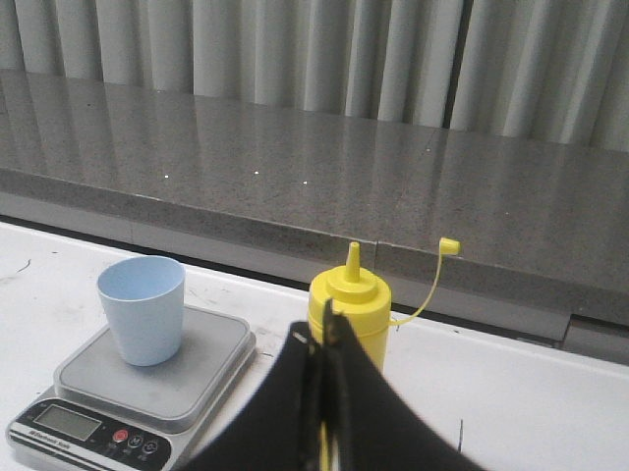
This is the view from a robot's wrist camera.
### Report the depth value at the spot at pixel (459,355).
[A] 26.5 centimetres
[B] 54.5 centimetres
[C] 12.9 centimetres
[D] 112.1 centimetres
B

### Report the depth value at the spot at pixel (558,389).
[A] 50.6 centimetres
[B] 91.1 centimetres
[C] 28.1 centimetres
A

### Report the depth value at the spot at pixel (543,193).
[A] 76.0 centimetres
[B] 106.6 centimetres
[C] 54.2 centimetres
A

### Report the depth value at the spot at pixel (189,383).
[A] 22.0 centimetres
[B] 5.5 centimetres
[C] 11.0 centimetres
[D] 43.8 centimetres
D

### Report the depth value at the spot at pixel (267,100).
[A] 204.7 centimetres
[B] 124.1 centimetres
B

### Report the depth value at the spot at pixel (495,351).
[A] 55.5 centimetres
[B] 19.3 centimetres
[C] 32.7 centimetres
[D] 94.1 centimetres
A

